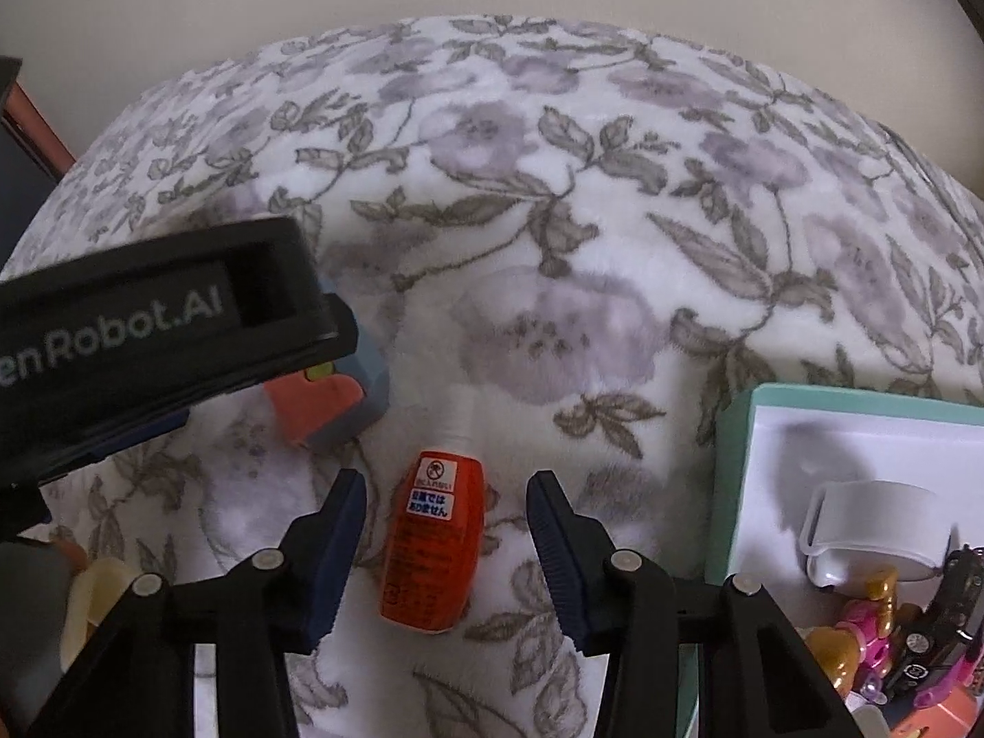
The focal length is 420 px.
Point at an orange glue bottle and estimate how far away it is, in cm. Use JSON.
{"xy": [432, 552], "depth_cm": 10.9}
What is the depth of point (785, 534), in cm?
9.7
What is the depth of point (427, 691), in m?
0.11
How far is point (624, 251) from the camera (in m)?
0.15
